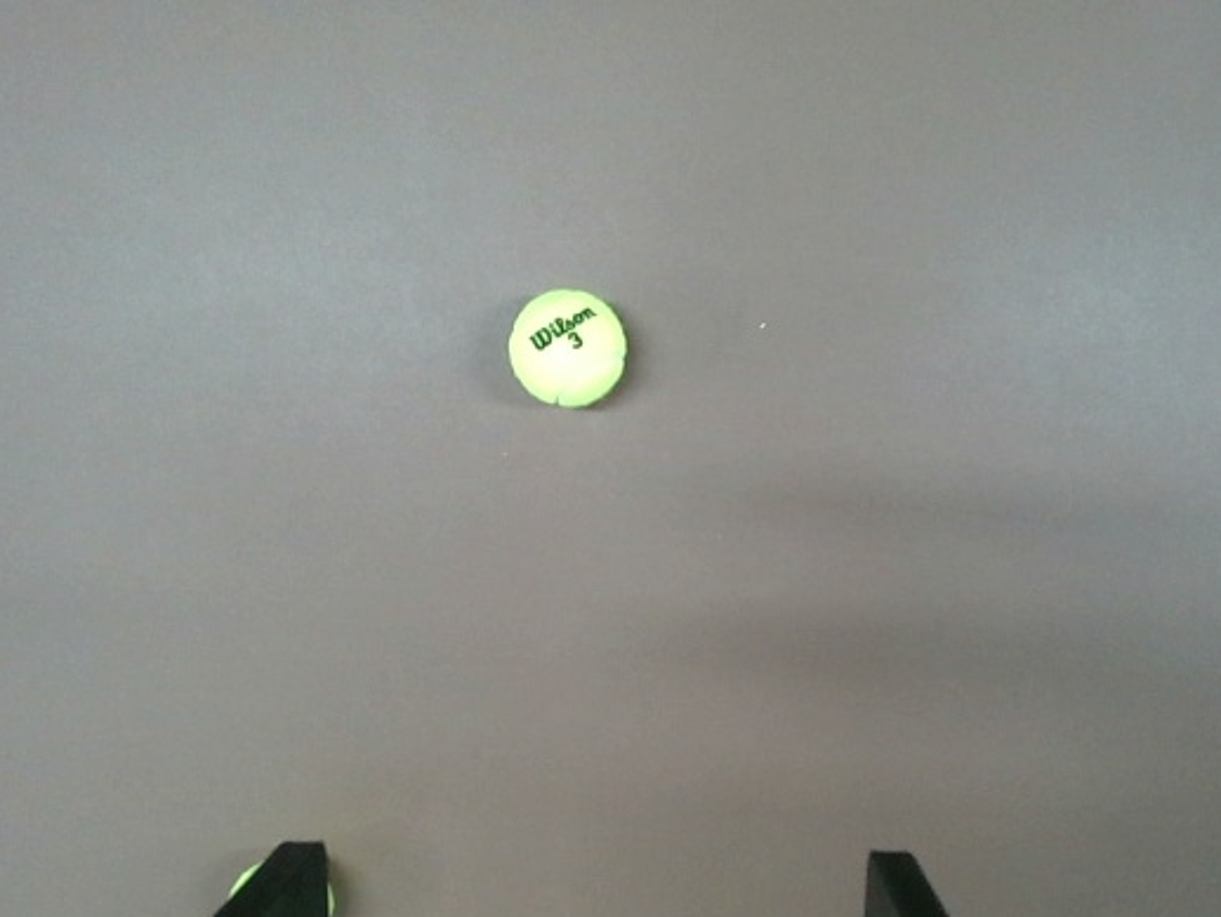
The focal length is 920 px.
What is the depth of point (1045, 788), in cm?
64.6
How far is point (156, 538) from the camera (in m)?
0.594
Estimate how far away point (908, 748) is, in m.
0.637
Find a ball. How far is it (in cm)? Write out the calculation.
Position in the image: (566, 345)
Endpoints: (510, 348), (625, 348)
Apparent span = 625 - 510 = 115 px
Actual span: about 6.7 cm
Distance from the camera = focal length * actual span / apparent span = 920 * 6.7 / 115 = 53.6 cm
